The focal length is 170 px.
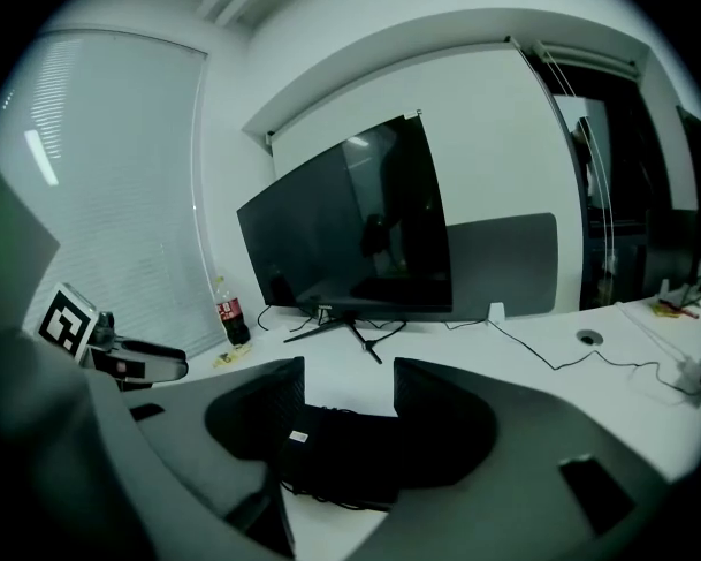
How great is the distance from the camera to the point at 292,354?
45.7cm

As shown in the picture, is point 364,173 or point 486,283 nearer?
point 364,173

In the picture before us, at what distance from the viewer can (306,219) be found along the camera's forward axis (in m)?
0.400

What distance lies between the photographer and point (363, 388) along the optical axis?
29.6 cm

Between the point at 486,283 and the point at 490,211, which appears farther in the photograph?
the point at 490,211

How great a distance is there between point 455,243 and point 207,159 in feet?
3.422

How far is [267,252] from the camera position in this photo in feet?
1.717

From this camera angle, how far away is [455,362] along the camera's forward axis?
299mm

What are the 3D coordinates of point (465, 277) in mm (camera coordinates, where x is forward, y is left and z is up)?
(379, -279, 8)

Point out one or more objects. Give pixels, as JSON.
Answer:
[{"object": "keyboard", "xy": [340, 448]}]

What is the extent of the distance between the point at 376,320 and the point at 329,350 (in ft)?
0.610

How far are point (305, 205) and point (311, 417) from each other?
0.427 m

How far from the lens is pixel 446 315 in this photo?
435 mm

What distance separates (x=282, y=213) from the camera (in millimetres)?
434

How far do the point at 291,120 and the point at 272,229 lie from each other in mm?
762

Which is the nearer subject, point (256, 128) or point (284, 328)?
point (284, 328)

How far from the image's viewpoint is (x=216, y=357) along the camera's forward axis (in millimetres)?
468

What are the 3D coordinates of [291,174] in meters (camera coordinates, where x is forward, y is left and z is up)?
(0.377, 0.144, 0.261)
